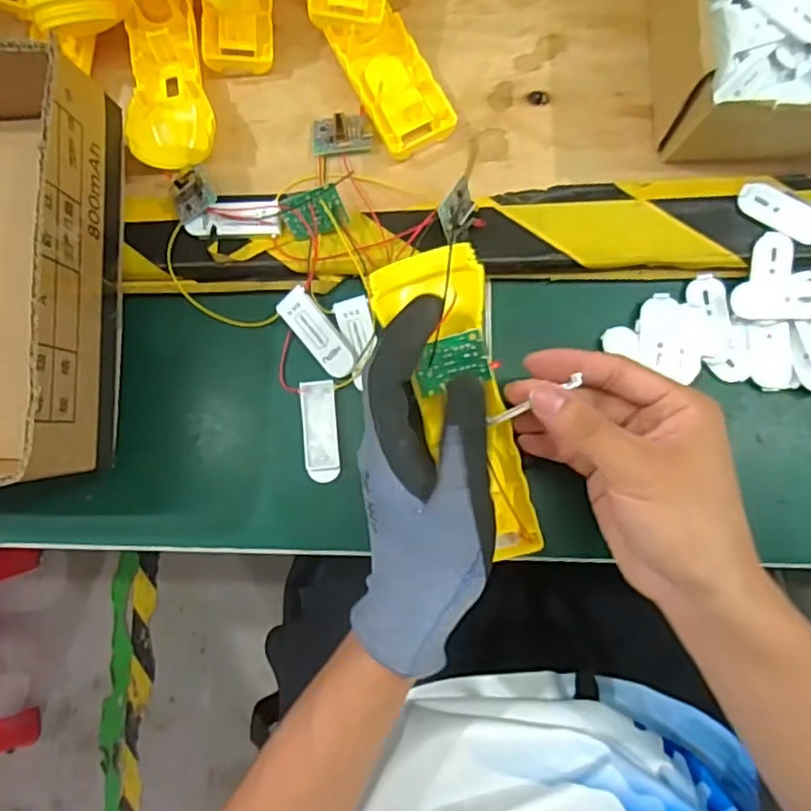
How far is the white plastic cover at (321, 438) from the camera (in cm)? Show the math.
Edges: (316, 381), (323, 483)
Physical span ≈ 6.0 cm
Apparent span = √((323 − 316)² + (483 − 381)²) = 102 px
Focal length ≈ 630 px
Depth = focal length × physical span / apparent span = 630 × 6.0 / 102 = 37.1 cm
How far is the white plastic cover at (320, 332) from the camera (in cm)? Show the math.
Edges: (286, 295), (351, 373)
Physical span ≈ 6.0 cm
Apparent span = √((351 − 286)² + (373 − 295)²) = 102 px
Depth = focal length × physical span / apparent span = 630 × 6.0 / 102 = 37.1 cm
